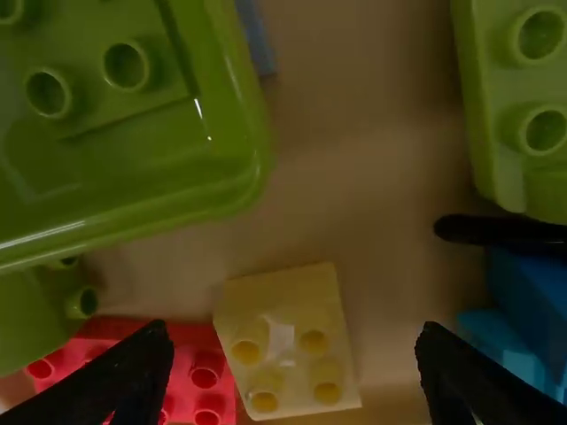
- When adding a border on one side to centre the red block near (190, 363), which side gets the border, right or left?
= left
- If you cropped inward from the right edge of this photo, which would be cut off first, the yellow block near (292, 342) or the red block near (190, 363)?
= the yellow block
